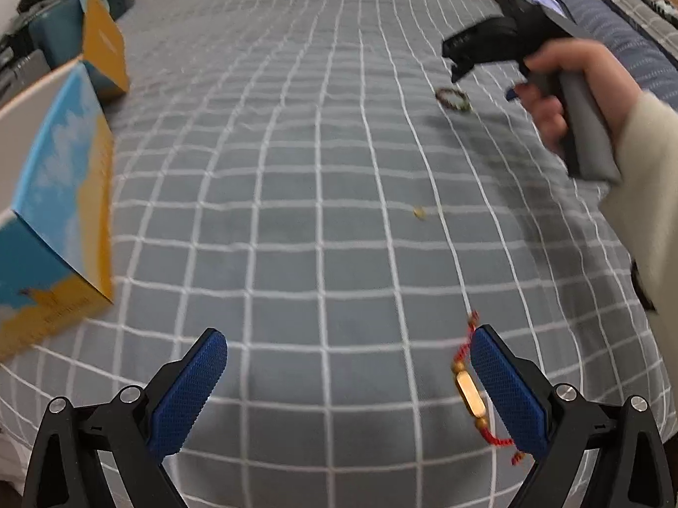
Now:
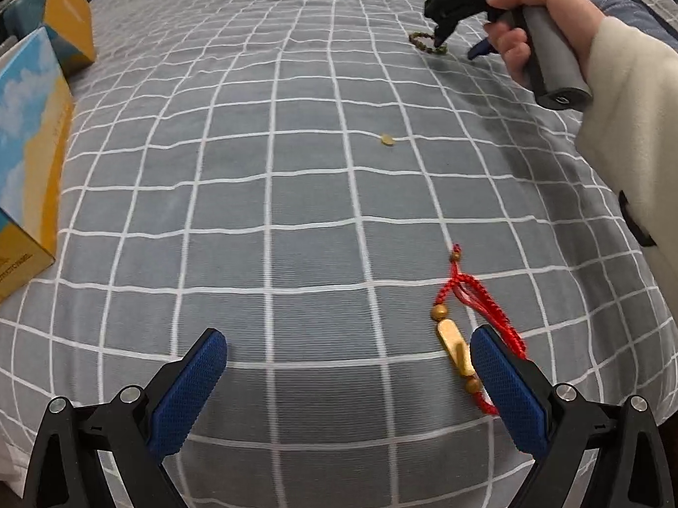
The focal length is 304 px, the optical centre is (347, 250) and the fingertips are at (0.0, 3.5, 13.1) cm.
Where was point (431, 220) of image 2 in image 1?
[455, 289]
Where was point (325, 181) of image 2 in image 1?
[368, 254]
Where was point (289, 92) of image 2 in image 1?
[331, 160]
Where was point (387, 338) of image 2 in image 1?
[418, 387]
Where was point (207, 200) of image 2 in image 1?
[265, 265]
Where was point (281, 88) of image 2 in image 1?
[324, 156]
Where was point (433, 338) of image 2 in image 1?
[452, 387]
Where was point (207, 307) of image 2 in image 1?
[270, 361]
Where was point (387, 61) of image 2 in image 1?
[416, 123]
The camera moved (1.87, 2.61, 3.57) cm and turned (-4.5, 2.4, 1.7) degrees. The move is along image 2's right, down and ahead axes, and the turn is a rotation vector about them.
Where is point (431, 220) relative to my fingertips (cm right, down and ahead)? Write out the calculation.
In image 1: (455, 289)
Lens distortion: small
Corrected for the turn = (455, 289) rotated by (4.5, -2.4, -1.7) degrees = (441, 262)
Disparity in y = 262 − 220 = 42 px
Pixels from centre = 262 − 250 = 12 px
Depth = (focal length × move down − pixels from centre × move ahead) / disparity = (304 × 2.61 − 12 × 3.57) / 42 = (793.44 − 42.84) / 42 = 750.6 / 42 = 17.9 cm
Right of the camera ≈ 5.1 cm
Down from the camera ≈ -1.8 cm
From the fingertips = (right, down, depth) − fingertips = (5.1, -1.8, 17.9) − (0.0, 3.5, 13.1) = (5.1, -5.3, 4.8) cm
Would the fingertips close on that exact spot? no
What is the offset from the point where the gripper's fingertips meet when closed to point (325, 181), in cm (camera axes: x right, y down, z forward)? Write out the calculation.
In image 1: (368, 254)
Lens distortion: small
Corrected for the turn = (368, 254) rotated by (4.5, -2.4, -1.7) degrees = (355, 230)
Disparity in y = 230 − 181 = 49 px
Pixels from centre = 230 − 250 = -20 px
Depth = (focal length × move down − pixels from centre × move ahead) / disparity = (304 × 2.61 − (-20) × 3.57) / 49 = (793.44 − (-71.4)) / 49 = 864.84 / 49 = 17.6 cm
Right of the camera = (x − centre x) × depth / focal length = (325 − 347) × 17.6 / 304 = -1.3 cm
Down from the camera = (y − centre y) × depth / focal length = (181 − 250) × 17.6 / 304 = -4.0 cm
From the fingertips = (right, down, depth) − fingertips = (-1.3, -4.0, 17.6) − (0.0, 3.5, 13.1) = (-1.3, -7.5, 4.5) cm
Would the fingertips close on that exact spot? no
